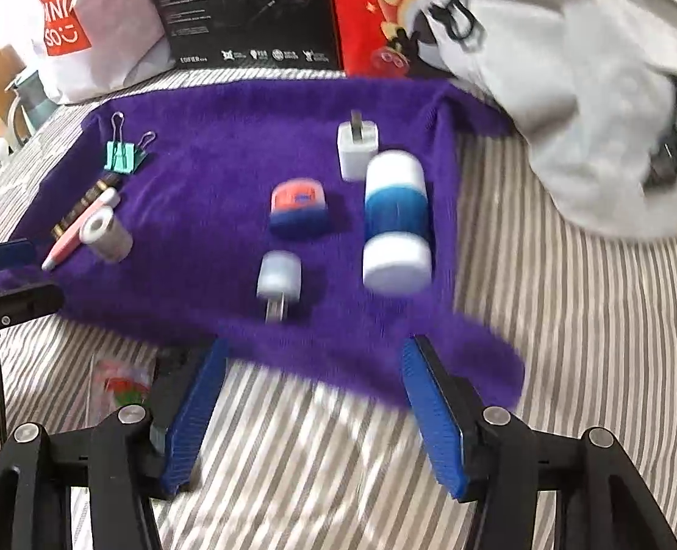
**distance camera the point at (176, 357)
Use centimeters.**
Around 19.1 centimeters

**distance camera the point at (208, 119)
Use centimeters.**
Around 29.6 centimeters

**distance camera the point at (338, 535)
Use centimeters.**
Around 14.6 centimeters

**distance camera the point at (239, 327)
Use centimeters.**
Around 16.7 centimeters

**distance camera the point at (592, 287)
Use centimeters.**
Around 19.3 centimeters

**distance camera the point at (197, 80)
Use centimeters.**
Around 35.9 centimeters

